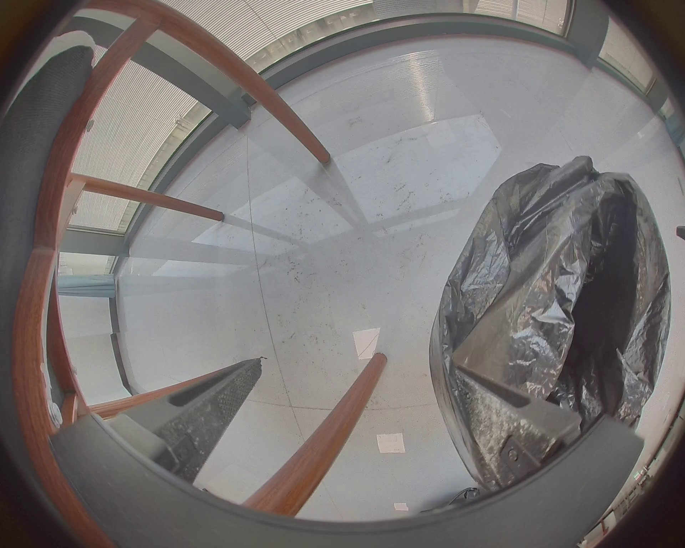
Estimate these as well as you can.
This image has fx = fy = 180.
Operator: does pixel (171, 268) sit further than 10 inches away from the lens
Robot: yes
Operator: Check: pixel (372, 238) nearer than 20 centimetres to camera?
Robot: no
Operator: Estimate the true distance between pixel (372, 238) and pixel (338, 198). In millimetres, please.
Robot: 108 millimetres
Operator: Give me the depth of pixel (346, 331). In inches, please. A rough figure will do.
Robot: 14 inches
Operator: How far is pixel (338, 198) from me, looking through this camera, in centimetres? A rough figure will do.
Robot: 35 centimetres
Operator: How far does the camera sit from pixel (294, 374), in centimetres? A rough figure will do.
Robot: 38 centimetres
